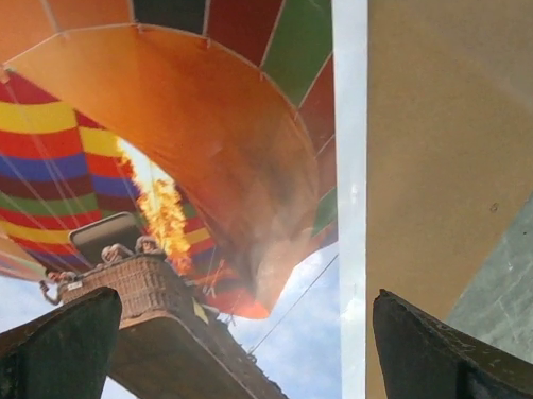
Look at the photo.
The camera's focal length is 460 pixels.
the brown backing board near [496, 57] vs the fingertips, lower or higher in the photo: Higher
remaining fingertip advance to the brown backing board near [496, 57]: 135 mm
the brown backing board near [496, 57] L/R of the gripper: Right
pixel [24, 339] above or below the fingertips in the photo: Below
